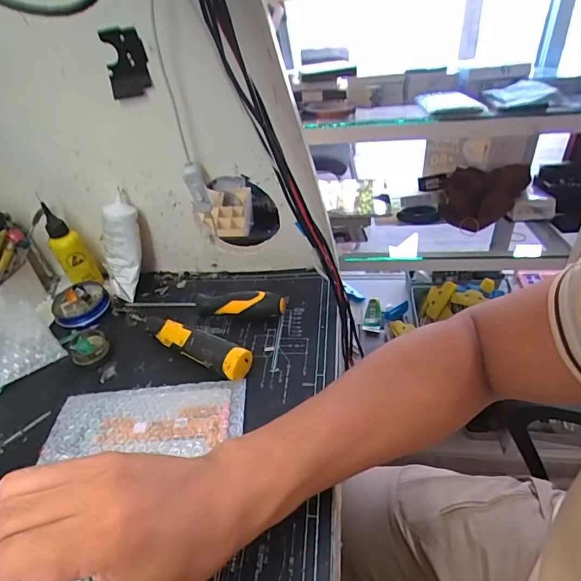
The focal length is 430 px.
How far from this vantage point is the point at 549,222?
0.889 metres

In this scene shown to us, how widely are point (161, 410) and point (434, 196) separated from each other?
0.822 meters

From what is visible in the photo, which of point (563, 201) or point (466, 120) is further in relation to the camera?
point (563, 201)

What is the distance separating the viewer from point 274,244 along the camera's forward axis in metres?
0.518

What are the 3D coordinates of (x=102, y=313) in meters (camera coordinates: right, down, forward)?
(-0.217, 0.026, 0.495)

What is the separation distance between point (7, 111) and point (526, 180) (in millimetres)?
908

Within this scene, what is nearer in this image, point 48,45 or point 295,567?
point 295,567

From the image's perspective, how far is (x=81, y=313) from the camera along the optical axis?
49.8 centimetres

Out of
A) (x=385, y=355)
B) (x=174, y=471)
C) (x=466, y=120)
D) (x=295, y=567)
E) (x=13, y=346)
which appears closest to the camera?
(x=174, y=471)

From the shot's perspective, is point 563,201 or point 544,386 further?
point 563,201

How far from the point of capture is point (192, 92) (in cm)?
40.2

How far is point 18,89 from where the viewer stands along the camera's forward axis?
16.31 inches

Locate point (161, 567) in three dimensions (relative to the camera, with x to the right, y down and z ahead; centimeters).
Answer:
(-6.2, 13.3, 20.5)

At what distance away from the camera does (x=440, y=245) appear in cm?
99.9

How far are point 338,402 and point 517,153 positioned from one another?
2.848 feet

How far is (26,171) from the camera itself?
18.77 inches

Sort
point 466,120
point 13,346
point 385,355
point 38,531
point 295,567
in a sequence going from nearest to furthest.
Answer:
point 38,531
point 295,567
point 385,355
point 13,346
point 466,120

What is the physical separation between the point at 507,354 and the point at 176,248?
1.250 feet

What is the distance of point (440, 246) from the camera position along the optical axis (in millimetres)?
1003

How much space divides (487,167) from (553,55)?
9.58 inches

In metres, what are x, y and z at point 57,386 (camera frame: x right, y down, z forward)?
(-0.230, 0.095, 0.423)

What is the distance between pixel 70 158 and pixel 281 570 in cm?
43.7

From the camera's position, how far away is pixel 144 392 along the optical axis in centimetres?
40.5
